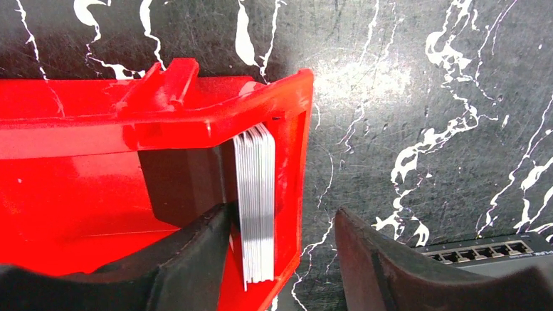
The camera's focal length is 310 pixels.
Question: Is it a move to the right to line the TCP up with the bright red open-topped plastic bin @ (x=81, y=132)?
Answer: no

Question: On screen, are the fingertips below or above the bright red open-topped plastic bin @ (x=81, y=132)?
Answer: below

